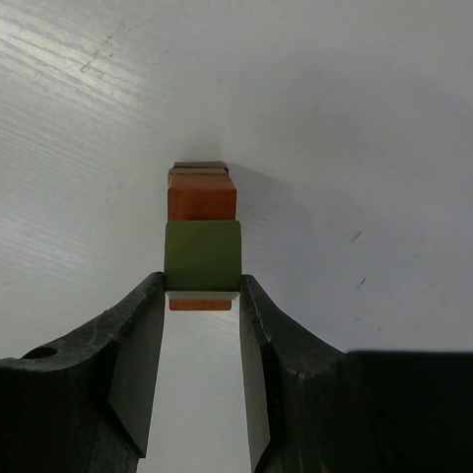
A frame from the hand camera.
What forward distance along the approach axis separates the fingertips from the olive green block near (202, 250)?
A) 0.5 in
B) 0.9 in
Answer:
A)
